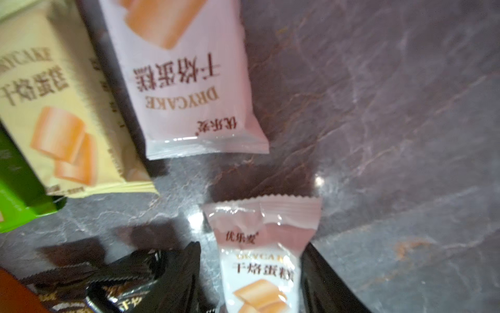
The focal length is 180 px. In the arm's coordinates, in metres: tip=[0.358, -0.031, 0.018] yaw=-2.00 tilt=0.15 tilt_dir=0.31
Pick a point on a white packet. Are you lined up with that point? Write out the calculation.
White packet: pixel (177, 41)
Spot straight below the gripper: (247, 253)
Gap right in the picture ≈ -0.022 m
Gap up in the picture ≈ 0.092 m
Picture right, in the arm's axes = (cos(yaw), sin(yaw)) = (cos(-2.00), sin(-2.00)) = (-0.416, -0.909)
Picture up, in the arm's axes = (-sin(yaw), cos(yaw)) = (0.909, -0.416)
Move = gap right · picture right + gap up · picture up = -0.022 · (-0.416, -0.909) + 0.092 · (0.909, -0.416) = (0.093, -0.018) m
Target = tip + move = (0.358, -0.031) + (0.093, -0.018) = (0.451, -0.049) m
Distance to move = √(0.093² + (-0.018)²) = 0.095 m
Lined up (within 0.02 m)? 0.095 ≥ 0.02, so no
